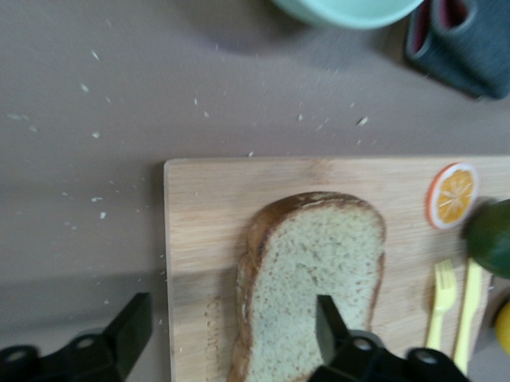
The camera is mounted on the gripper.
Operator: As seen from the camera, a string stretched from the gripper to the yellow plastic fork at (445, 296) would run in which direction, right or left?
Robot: Right
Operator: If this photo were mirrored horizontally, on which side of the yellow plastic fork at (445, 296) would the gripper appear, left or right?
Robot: Right
